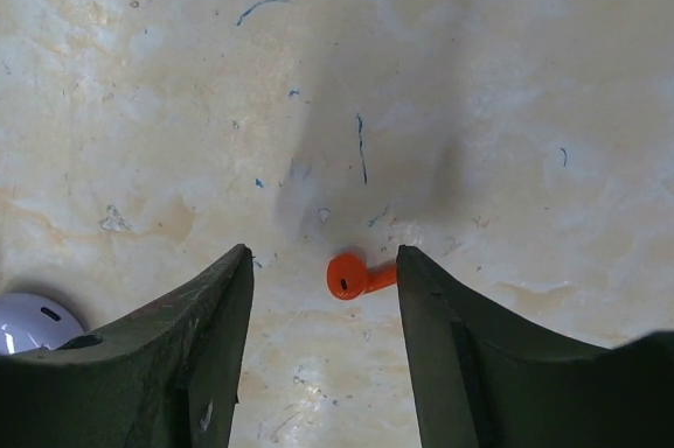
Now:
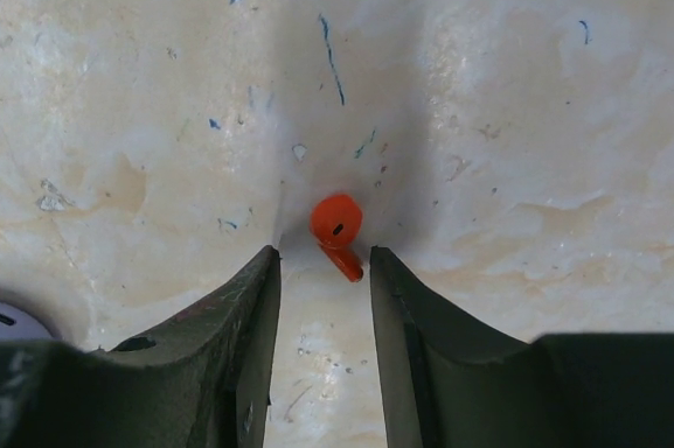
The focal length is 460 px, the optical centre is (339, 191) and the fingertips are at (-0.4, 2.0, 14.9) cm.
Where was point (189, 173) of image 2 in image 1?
[231, 218]
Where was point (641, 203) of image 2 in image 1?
[600, 297]
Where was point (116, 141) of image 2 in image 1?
[176, 184]
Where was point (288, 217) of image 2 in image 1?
[305, 265]
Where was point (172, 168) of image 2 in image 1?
[217, 212]
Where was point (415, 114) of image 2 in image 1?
[421, 200]
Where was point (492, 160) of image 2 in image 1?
[480, 244]
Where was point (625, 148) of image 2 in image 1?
[589, 251]
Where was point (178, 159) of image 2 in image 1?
[224, 205]
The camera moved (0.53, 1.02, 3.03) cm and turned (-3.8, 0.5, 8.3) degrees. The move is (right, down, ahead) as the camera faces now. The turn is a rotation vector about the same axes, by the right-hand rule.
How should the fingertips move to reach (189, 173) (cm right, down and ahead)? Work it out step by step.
Match in image 1: (231, 218)
Lens distortion: small
Without the rotation = (231, 218) rotated by (3.8, -0.5, -8.3) degrees = (230, 203)
Disparity in x = 230 - 189 = 41 px
Pixels from centre = 230 - 339 = -109 px
Depth = (focal length * move right - pixels from centre * move ahead) / disparity = (460 * 0.53 - (-109) * 3.03) / 41 = (243.8 - (-330.27)) / 41 = 574.07 / 41 = 14.0 cm
Right of the camera = (x - centre x) * depth / focal length = (189 - 339) * 14.0 / 460 = -4.6 cm
Down from the camera = (y - centre y) * depth / focal length = (173 - 191) * 14.0 / 460 = -0.5 cm
Offset = (right, down, depth) - fingertips = (-4.6, -0.5, 14.0) - (-0.4, 2.0, 14.9) = (-4.2, -2.5, -0.9) cm
Between the fingers? no
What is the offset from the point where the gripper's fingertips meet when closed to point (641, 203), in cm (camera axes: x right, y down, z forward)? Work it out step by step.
Match in image 1: (600, 297)
Lens distortion: small
Without the rotation = (600, 297) rotated by (3.8, -0.5, -8.3) degrees = (602, 227)
Disparity in x = 602 - 641 = -39 px
Pixels from centre = 602 - 339 = 263 px
Depth = (focal length * move right - pixels from centre * move ahead) / disparity = (460 * 0.53 - 263 * 3.03) / (-39) = (243.8 - 796.89) / (-39) = -553.09 / (-39) = 14.2 cm
Right of the camera ~ 9.5 cm
Down from the camera ~ 0.4 cm
Offset = (right, down, depth) - fingertips = (9.5, 0.4, 14.2) - (-0.4, 2.0, 14.9) = (9.9, -1.6, -0.7) cm
Between the fingers? no
